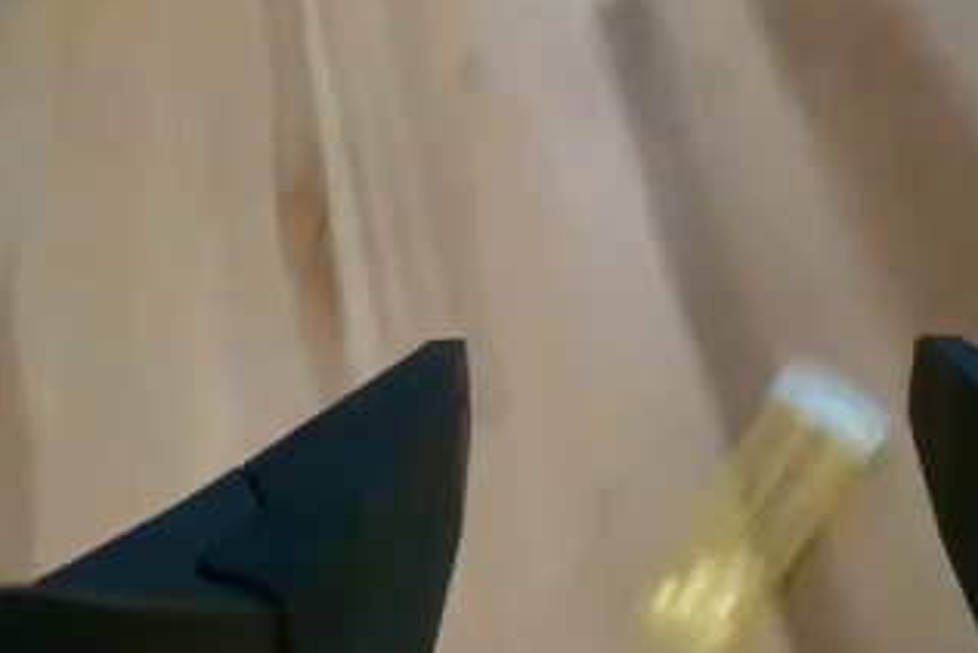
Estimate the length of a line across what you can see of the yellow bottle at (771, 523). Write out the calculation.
Actual span ≈ 2.4 cm
Endpoints: (715, 486), (805, 546)
Apparent span = √((805 - 715)² + (546 - 486)²) = 108 px
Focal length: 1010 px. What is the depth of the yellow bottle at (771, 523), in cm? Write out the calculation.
Depth = focal length · actual span / apparent span = 1010 · 2.4 / 108 = 22.4 cm
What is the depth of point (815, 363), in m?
0.240
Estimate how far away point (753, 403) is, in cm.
23.9
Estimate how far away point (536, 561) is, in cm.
23.3
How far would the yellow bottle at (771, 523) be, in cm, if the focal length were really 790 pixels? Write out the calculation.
Depth = focal length · actual span / apparent span = 790 · 2.4 / 108 = 17.6 cm
